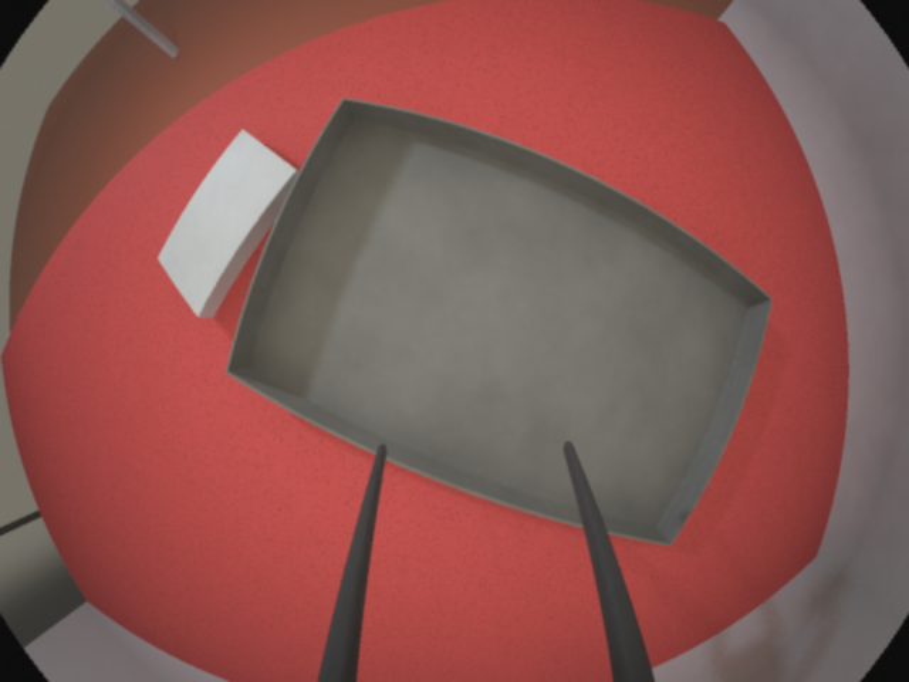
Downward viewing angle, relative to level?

Approximately 87°.

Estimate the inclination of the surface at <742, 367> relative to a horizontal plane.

Approximately 90°.

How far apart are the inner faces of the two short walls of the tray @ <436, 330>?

Approximately 37 centimetres.

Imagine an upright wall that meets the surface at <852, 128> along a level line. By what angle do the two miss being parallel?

Approximately 0°.

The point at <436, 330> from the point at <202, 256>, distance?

Approximately 20 centimetres.

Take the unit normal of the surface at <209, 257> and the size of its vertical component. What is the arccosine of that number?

Approximately 0°.

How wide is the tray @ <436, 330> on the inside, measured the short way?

Approximately 22 centimetres.

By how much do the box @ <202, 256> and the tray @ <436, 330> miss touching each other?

Approximately 1 centimetre.

